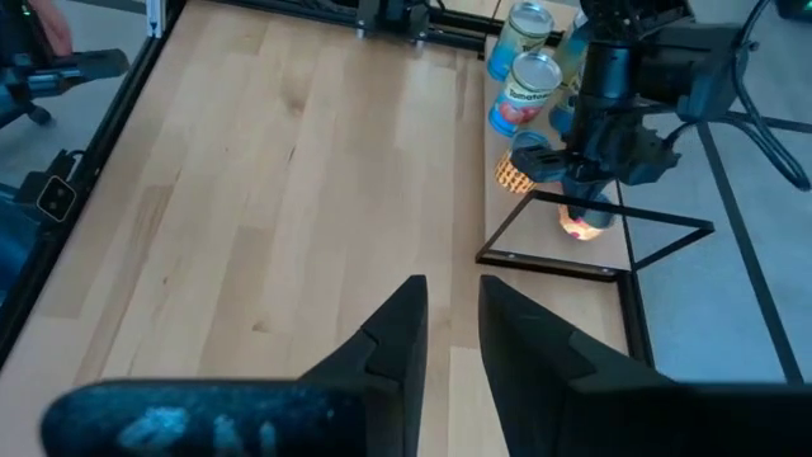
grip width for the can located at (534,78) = 60 millimeters
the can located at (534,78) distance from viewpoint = 536 millimeters
